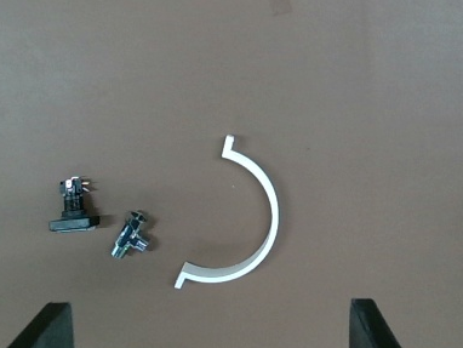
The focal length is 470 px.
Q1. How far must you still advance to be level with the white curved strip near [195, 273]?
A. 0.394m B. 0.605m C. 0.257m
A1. A

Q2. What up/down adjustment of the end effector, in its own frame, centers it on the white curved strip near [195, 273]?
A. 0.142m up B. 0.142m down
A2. B

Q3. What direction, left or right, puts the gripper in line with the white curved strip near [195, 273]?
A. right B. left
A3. B

